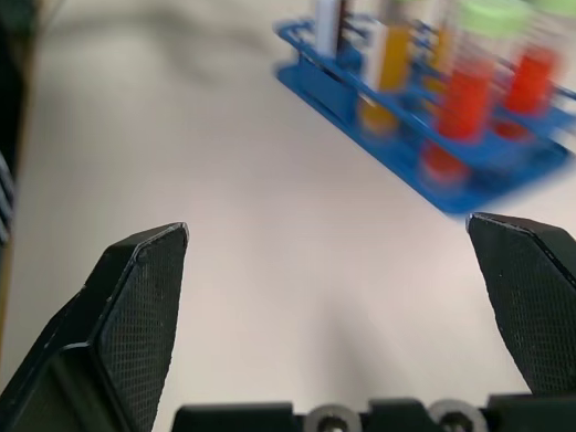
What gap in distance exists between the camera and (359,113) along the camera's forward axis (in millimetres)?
322

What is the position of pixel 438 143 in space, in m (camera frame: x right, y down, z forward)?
(0.089, -0.043, 0.257)

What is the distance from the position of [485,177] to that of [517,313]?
23.7cm

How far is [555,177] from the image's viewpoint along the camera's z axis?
30.9 cm

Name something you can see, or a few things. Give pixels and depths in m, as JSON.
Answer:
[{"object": "rack", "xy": [496, 181], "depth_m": 0.294}]

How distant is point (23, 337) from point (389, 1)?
0.268m

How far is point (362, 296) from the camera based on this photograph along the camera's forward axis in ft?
0.748

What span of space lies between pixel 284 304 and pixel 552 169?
222 millimetres

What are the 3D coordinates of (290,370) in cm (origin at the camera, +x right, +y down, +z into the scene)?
(0.1, 7.1, 19.7)

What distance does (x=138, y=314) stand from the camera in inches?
2.87

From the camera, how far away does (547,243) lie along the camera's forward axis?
0.247ft

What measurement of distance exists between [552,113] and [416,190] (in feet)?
0.322

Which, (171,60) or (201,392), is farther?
(171,60)

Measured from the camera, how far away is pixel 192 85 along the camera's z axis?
39.5 cm

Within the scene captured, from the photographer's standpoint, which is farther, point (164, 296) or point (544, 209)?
point (544, 209)

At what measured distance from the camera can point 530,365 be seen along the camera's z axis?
78 mm

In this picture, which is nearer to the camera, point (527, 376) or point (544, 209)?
point (527, 376)

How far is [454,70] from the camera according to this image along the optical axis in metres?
0.238
